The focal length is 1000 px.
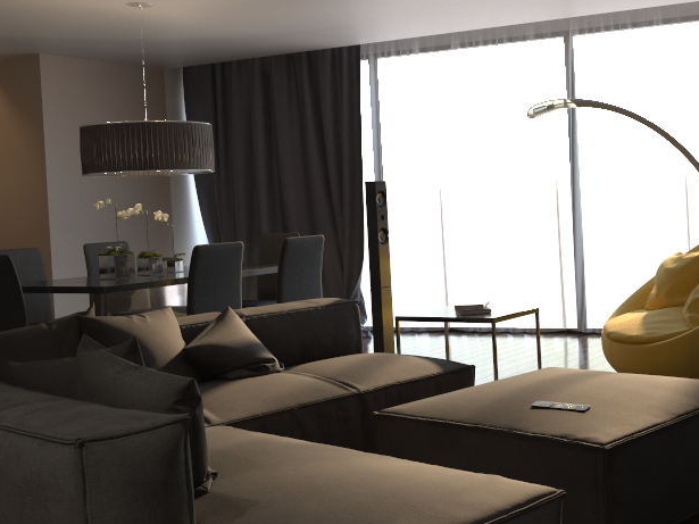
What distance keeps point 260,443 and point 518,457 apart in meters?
0.80

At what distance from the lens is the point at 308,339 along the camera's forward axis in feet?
16.2

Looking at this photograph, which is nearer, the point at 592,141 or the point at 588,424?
the point at 588,424

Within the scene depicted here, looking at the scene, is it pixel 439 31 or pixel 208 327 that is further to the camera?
pixel 439 31

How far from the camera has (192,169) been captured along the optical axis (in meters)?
6.55

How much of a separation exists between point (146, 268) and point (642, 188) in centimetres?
375

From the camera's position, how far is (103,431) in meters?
2.30

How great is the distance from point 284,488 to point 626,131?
5719 millimetres

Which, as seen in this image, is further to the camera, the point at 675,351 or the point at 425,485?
the point at 675,351

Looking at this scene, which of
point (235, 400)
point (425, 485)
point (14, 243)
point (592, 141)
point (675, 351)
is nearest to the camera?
point (425, 485)

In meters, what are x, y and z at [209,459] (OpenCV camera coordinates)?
(-0.36, 0.53, 2.82)

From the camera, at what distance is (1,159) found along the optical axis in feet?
29.8

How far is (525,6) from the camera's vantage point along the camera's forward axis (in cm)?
692

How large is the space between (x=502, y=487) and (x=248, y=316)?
2.42 m

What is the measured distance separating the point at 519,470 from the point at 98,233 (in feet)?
21.6

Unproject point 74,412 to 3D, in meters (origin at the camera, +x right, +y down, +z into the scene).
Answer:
(-0.62, 0.34, 2.48)

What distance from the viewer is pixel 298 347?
4904mm

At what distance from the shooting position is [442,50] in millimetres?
8562

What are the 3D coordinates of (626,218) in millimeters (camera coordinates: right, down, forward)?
(2203, -340, 7781)

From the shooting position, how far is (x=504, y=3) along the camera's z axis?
22.4 ft

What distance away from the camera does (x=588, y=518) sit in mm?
2997

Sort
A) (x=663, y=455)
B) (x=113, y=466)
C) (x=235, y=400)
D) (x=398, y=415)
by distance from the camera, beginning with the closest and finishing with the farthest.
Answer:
(x=113, y=466) < (x=663, y=455) < (x=398, y=415) < (x=235, y=400)

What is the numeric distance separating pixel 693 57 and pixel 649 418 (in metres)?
4.93
